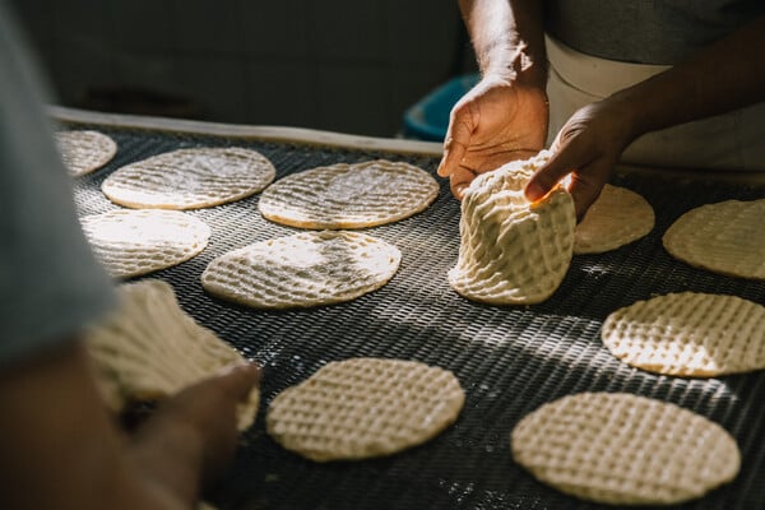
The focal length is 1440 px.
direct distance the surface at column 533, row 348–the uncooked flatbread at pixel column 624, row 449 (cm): 16.7
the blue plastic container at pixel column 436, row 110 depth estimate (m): 2.235
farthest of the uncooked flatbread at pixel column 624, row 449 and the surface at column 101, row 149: surface at column 101, row 149
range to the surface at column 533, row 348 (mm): 1308
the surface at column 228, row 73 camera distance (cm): 286.6
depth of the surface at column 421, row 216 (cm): 157.3
